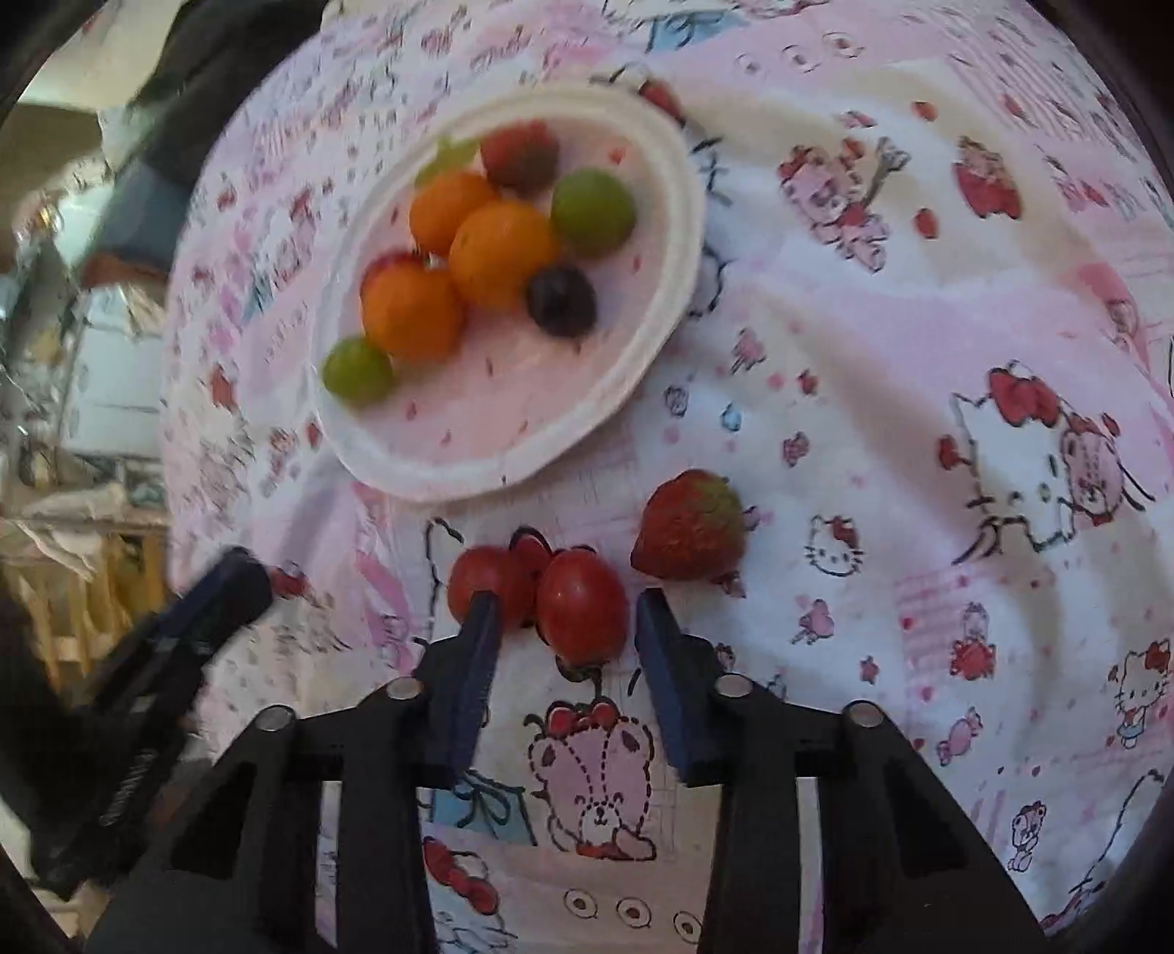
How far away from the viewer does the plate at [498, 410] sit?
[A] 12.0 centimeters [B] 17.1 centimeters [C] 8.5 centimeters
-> B
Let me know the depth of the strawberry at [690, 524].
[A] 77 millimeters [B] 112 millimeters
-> B
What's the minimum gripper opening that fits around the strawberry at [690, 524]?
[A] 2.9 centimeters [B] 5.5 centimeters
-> A
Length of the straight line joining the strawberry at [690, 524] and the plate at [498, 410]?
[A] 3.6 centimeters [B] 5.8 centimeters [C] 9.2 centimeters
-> C
